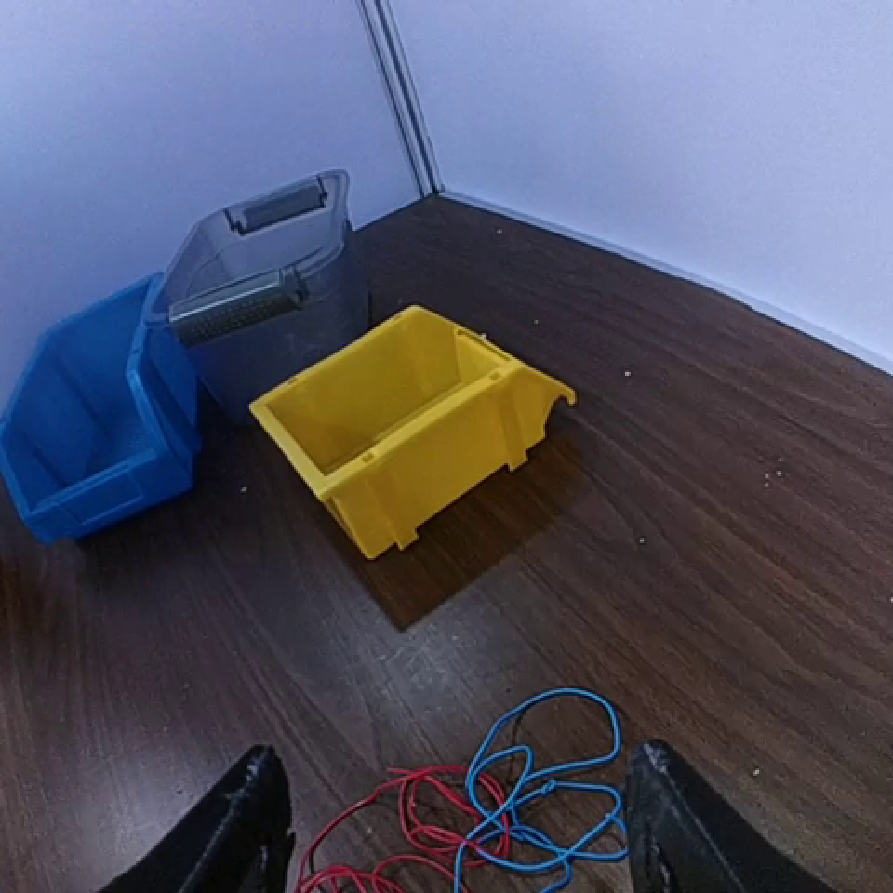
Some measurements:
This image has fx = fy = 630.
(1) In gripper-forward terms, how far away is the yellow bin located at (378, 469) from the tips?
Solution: 24.8 centimeters
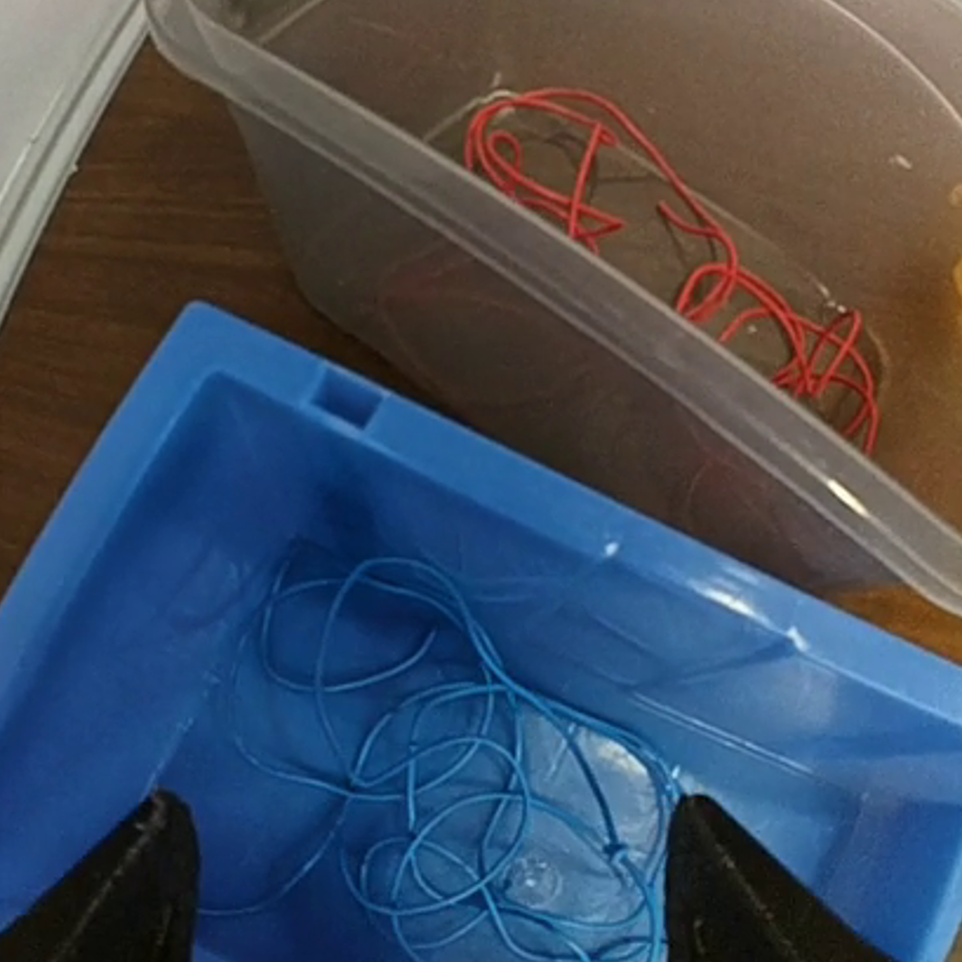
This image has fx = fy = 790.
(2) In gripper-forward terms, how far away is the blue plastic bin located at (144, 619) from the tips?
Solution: 6.3 centimeters
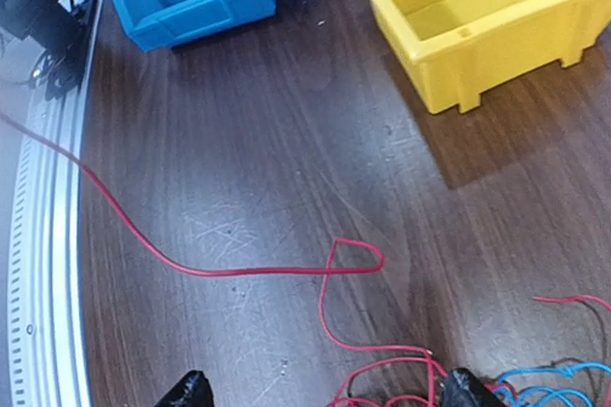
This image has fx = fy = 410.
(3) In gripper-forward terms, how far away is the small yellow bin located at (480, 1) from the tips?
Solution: 27.4 centimeters
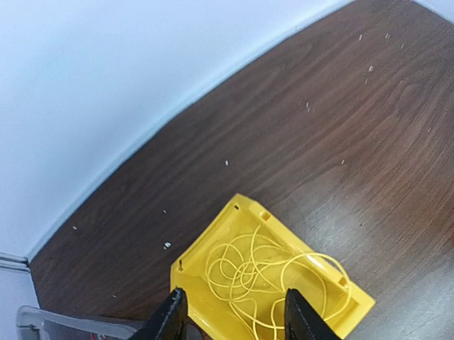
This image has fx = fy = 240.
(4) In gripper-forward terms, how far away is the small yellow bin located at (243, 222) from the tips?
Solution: 16.6 centimeters
